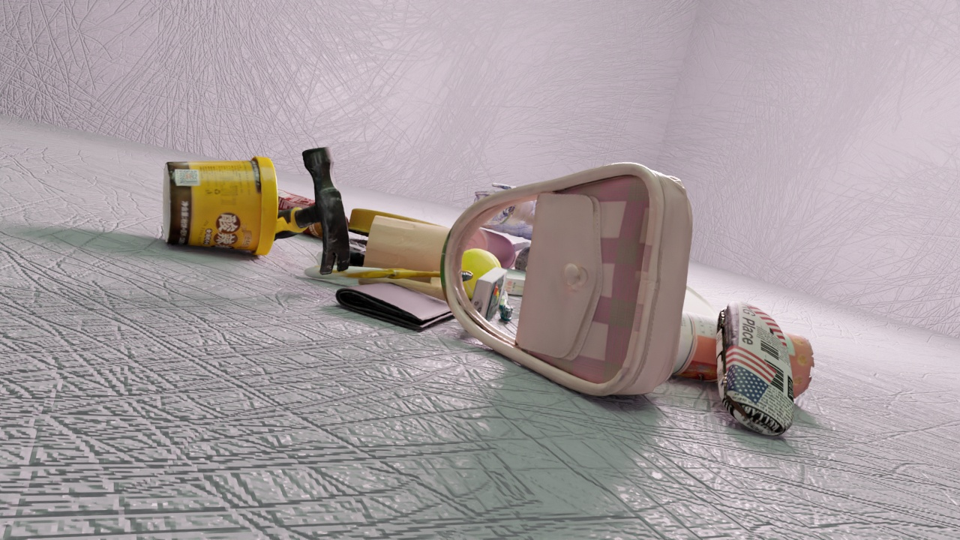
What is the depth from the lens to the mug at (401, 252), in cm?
84.1
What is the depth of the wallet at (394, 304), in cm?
71.6
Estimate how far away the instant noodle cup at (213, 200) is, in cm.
80.7
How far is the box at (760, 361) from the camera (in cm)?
63.0
